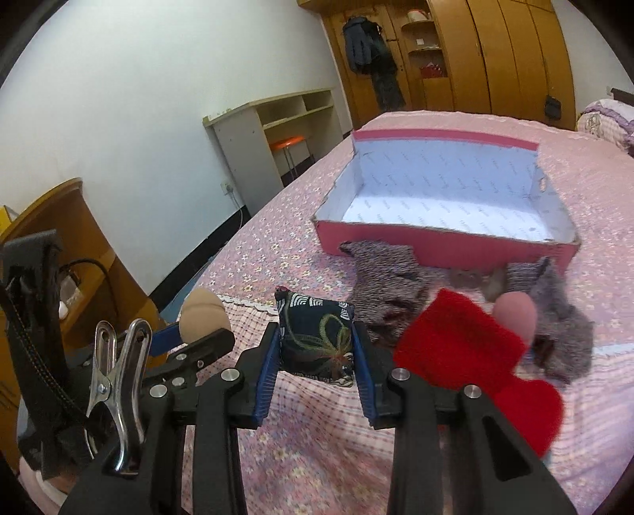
the small dark patterned beanbag cushion @ (316, 328) measured width ... 1.3 in
straight-line distance the gray knitted cloth @ (390, 292) to the small dark patterned beanbag cushion @ (316, 328) ... 3.7 in
distant one of the red cloth @ (454, 346), the pink box @ (472, 201) ... The pink box
camera range to the gray knitted cloth @ (390, 292) ... 7.1 in
